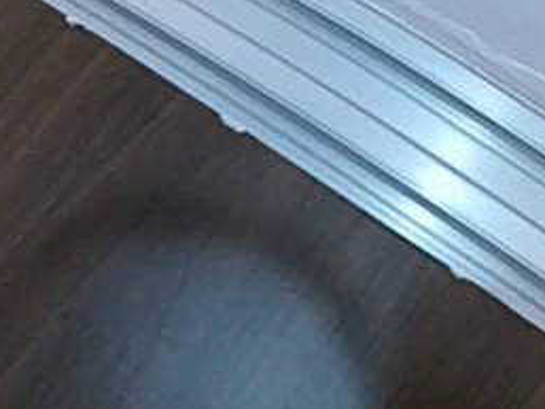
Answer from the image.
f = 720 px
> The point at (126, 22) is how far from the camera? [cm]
17.8cm
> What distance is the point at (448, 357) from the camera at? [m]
0.143m
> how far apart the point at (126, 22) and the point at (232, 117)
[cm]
4.2cm
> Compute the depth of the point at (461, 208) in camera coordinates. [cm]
15.7cm
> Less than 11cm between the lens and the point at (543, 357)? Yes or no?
no
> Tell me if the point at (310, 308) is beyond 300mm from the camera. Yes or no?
no
